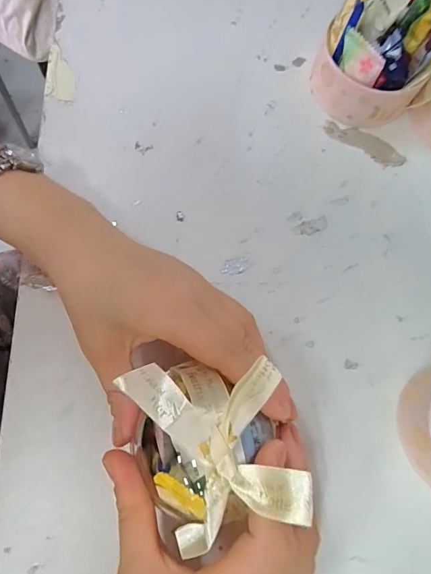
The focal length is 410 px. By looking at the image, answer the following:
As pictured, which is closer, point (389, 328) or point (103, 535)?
point (103, 535)

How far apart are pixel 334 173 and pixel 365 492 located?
0.225 metres

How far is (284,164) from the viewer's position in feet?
1.036

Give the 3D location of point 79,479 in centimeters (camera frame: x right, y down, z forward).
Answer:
(-8.4, 11.9, 25.9)

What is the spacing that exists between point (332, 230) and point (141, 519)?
0.222 metres

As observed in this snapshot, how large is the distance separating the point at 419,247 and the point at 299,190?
0.100 metres

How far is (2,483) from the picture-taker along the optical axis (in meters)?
0.254

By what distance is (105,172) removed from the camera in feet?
1.005

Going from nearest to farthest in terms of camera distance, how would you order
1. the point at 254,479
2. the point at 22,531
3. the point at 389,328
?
the point at 254,479 < the point at 22,531 < the point at 389,328

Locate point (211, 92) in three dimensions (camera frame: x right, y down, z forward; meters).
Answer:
(-0.003, -0.161, 0.327)

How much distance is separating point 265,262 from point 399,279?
3.90 inches

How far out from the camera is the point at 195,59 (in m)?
0.336

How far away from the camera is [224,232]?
0.981ft

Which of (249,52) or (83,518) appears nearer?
(83,518)

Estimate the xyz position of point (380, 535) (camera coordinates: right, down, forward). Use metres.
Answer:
(0.099, 0.149, 0.252)

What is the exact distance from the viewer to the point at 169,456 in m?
0.213

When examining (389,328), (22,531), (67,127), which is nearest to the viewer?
(22,531)

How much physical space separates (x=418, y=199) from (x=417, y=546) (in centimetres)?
23.2

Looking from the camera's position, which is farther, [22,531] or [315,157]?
[315,157]

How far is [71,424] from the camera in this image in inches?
10.35

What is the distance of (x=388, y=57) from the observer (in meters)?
0.281

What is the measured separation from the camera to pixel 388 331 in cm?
28.5

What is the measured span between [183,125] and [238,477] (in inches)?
10.02
